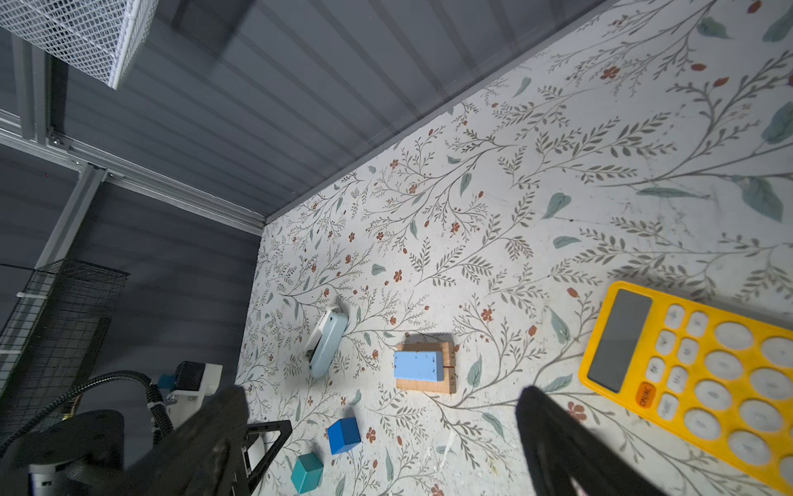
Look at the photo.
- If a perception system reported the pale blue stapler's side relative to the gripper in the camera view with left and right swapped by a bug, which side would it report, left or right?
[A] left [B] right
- [B] right
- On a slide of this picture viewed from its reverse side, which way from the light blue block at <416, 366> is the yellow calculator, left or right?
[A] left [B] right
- [A] left
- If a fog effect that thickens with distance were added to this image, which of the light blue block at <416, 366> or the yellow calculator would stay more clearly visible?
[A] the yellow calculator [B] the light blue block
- [A] the yellow calculator
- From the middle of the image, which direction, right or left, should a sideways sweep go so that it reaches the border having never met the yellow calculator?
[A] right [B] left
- [B] left
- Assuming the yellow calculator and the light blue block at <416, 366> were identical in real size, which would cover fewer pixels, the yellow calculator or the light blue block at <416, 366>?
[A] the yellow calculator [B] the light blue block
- [B] the light blue block
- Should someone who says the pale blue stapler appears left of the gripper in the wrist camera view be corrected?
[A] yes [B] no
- [B] no
